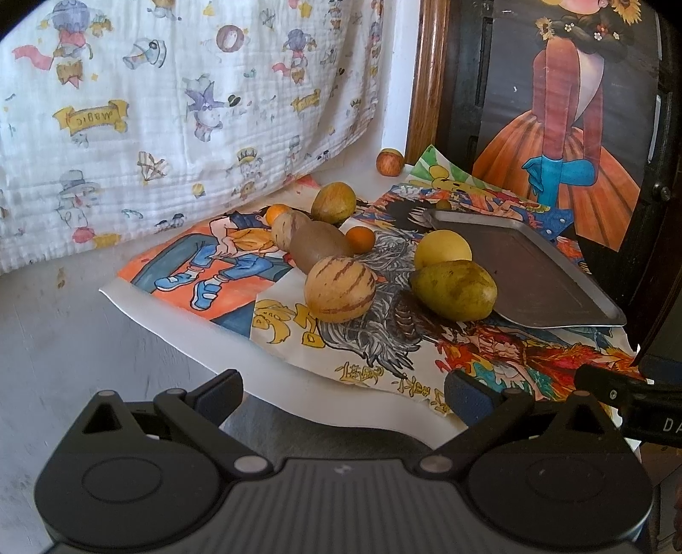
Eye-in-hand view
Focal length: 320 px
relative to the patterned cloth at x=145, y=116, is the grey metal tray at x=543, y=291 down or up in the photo down
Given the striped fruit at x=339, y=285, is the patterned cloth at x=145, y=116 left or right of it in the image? left
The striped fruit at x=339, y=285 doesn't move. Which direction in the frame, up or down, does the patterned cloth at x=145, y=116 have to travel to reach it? down
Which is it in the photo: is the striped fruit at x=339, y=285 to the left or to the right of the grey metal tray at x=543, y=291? left
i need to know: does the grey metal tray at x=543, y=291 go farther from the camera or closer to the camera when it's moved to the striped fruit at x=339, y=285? closer
